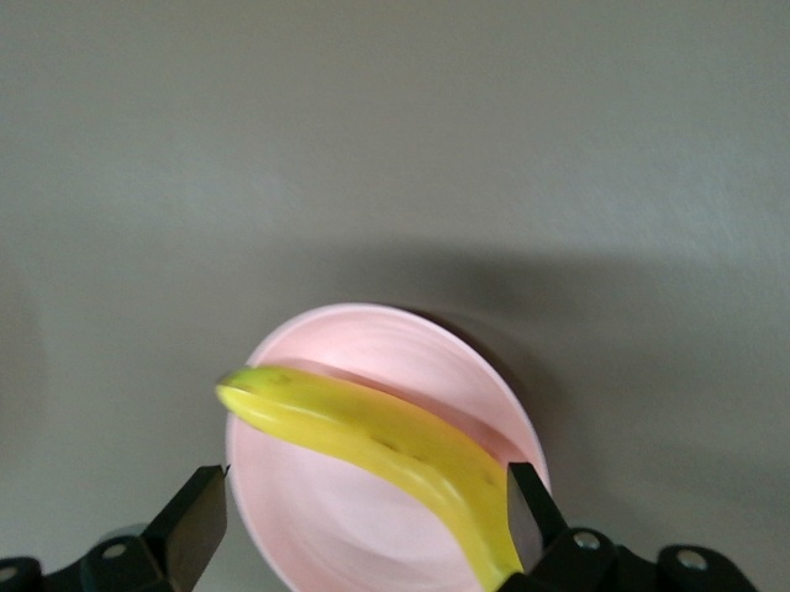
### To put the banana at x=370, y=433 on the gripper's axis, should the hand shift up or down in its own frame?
Down

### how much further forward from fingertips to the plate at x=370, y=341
Approximately 11.6 centimetres

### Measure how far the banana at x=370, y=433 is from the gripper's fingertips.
Approximately 9.3 centimetres

